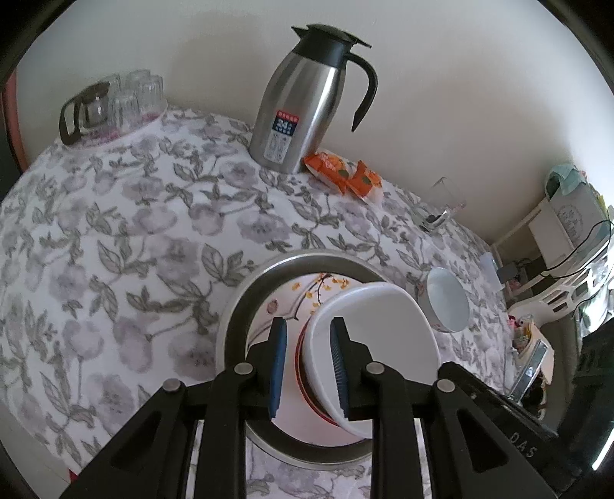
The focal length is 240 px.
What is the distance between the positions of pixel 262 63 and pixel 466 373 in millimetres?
594

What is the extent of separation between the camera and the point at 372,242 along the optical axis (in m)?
0.40

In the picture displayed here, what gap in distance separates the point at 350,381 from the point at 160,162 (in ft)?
1.39

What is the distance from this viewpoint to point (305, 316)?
249 millimetres

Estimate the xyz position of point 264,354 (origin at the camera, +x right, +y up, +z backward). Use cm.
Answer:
(-1.6, -3.5, -8.6)

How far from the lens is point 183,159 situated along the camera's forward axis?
13.45 inches

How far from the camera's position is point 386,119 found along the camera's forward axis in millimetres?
440

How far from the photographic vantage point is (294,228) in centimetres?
34.9

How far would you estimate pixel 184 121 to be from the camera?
0.40 meters

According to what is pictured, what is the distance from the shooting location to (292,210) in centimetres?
36.4

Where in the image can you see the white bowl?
(374, 346)

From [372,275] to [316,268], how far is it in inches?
2.92

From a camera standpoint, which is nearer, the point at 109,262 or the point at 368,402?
the point at 368,402

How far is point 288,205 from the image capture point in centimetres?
36.6

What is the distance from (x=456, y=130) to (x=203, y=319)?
0.64 meters

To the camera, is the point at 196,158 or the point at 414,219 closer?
the point at 196,158

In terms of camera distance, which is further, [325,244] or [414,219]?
[414,219]

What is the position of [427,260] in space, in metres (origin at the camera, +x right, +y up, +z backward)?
(0.244, 0.006, -0.430)
